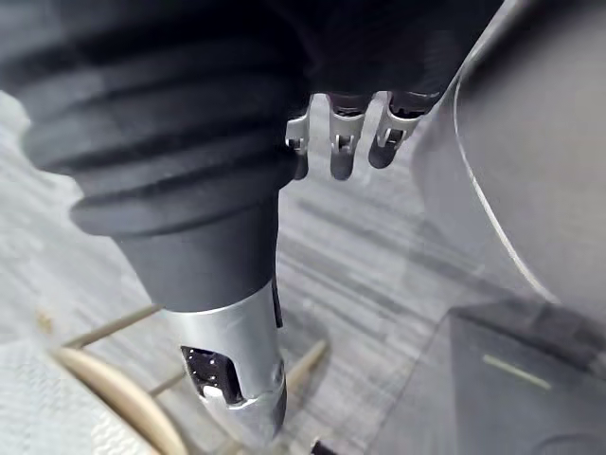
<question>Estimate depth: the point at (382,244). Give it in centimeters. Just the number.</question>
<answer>65.8</answer>
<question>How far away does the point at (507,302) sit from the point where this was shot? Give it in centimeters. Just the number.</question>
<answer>57.0</answer>
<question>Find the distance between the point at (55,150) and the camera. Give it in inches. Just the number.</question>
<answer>2.0</answer>
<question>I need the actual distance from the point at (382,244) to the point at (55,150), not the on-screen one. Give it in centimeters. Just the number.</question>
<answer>65.5</answer>
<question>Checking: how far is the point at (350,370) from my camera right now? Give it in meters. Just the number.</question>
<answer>0.739</answer>
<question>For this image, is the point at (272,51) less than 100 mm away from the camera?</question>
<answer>yes</answer>
